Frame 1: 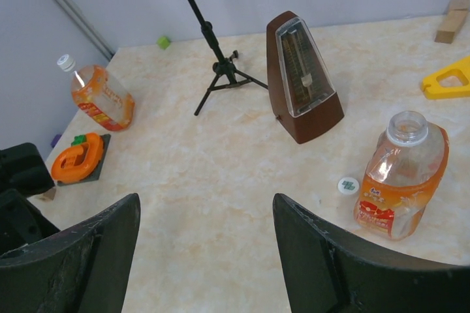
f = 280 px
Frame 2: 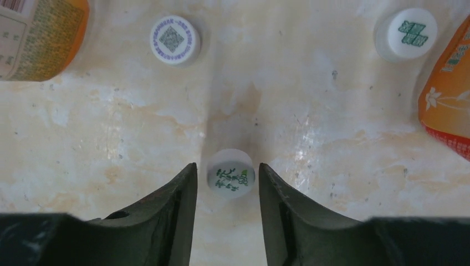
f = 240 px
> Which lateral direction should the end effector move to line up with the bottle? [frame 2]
Left.
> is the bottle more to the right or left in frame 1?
Right.
